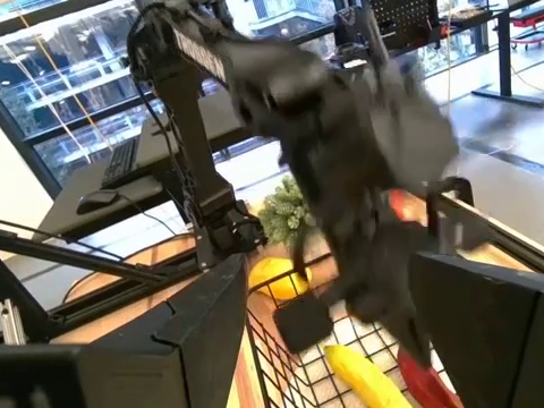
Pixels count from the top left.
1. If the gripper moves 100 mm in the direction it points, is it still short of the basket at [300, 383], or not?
yes
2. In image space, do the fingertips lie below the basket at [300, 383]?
no
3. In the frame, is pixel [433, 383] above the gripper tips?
no
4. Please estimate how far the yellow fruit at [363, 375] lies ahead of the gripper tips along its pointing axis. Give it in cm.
19.9 cm
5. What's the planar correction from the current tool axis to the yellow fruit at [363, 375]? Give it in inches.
right by 2.4 in, down by 9.8 in
